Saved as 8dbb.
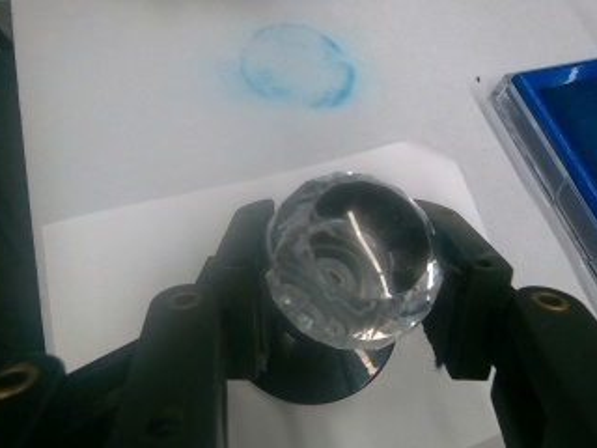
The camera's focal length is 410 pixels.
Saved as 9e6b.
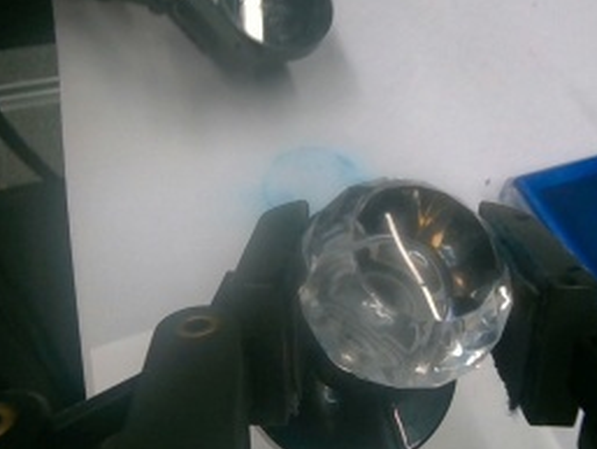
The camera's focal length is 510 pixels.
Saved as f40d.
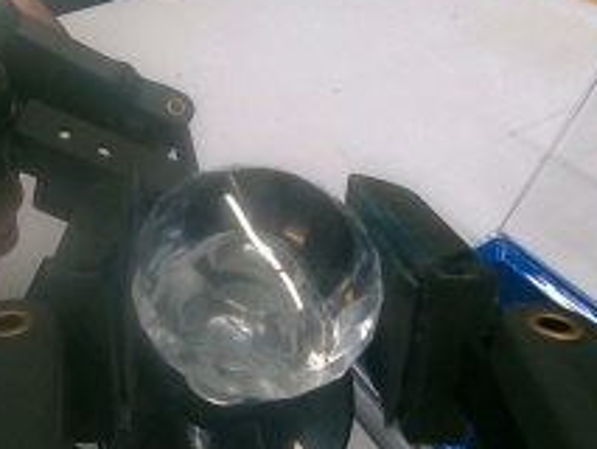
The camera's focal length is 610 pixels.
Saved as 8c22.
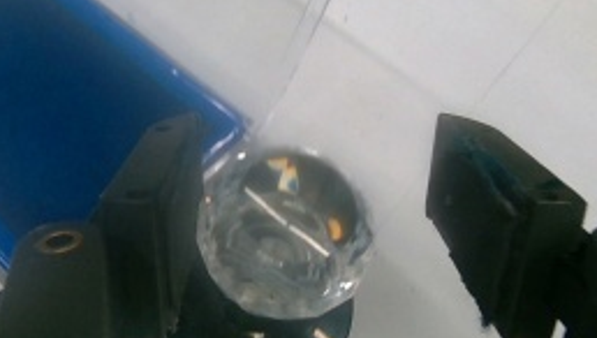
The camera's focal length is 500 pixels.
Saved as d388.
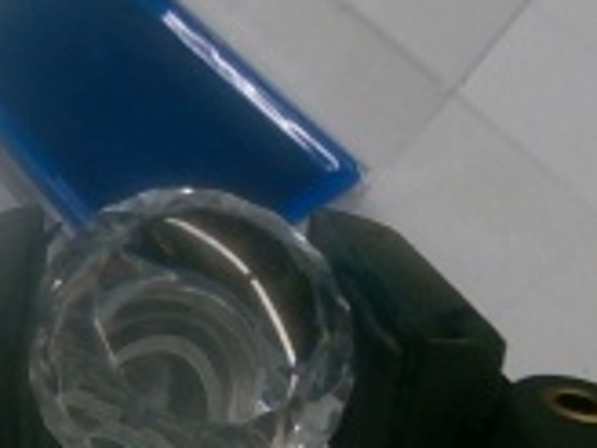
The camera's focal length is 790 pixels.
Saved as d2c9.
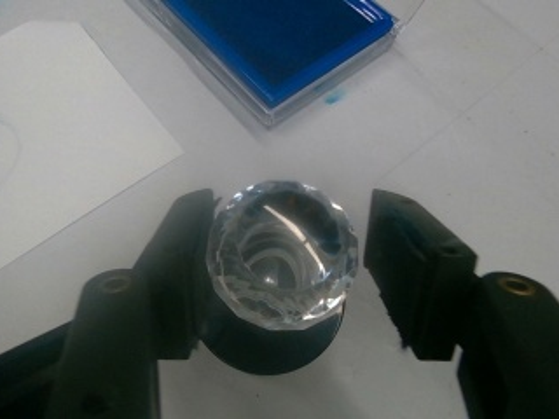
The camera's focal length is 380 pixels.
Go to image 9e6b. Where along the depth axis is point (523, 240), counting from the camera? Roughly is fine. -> 84 millimeters
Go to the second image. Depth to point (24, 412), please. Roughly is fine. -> 62 millimeters
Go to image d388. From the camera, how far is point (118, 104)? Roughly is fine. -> 236 millimeters
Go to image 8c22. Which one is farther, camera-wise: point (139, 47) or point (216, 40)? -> point (216, 40)
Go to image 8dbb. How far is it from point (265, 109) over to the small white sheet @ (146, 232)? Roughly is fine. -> 66 millimeters
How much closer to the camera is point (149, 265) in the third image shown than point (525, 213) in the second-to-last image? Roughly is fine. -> 198 millimeters
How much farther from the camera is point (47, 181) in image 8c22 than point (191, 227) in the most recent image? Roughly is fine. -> 64 millimeters
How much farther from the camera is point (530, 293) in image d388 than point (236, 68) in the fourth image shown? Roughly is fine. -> 59 millimeters
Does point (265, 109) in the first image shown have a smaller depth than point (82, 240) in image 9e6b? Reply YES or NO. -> YES
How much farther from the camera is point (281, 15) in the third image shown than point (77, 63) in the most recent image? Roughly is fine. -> 243 millimeters
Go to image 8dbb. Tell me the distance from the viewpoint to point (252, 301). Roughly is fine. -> 78 millimeters
